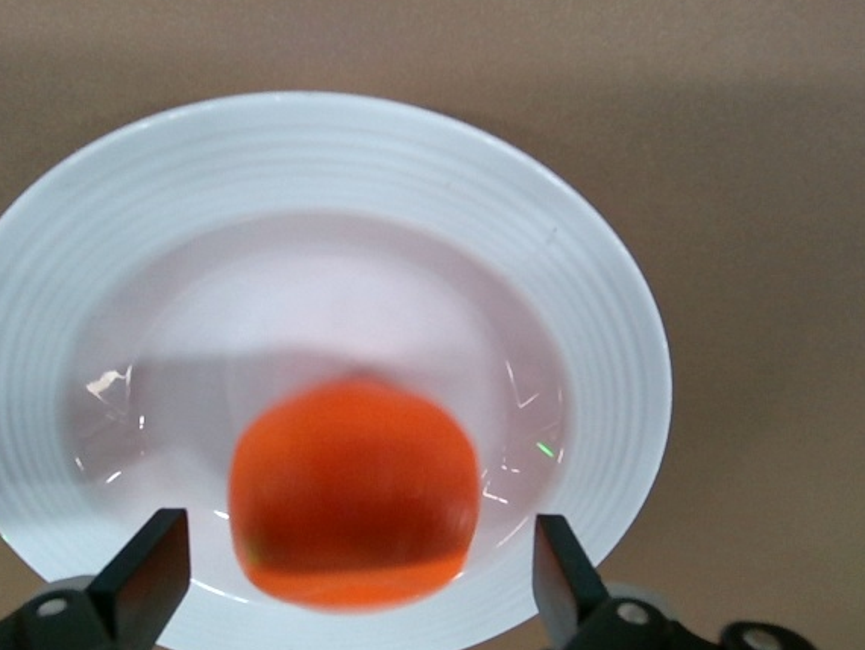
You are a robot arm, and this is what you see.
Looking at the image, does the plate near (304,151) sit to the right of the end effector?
no
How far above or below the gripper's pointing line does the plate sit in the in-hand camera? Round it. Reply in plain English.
You need 11 cm up.
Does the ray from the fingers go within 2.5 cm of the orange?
yes
